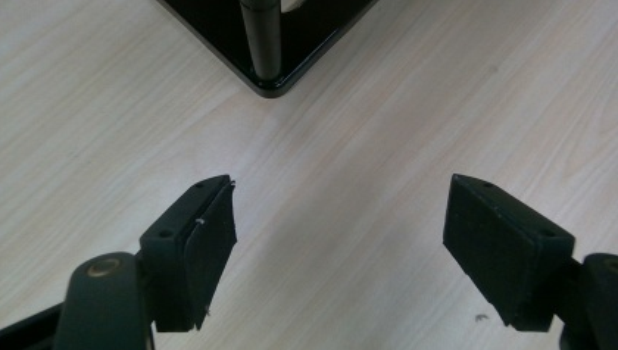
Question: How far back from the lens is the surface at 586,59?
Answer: About 21.4 centimetres

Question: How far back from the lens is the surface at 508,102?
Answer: About 20.6 centimetres

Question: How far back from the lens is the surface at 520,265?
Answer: About 7.0 centimetres

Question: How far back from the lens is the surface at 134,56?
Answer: About 18.8 centimetres

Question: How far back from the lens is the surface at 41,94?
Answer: About 18.1 centimetres

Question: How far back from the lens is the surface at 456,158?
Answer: About 19.9 centimetres

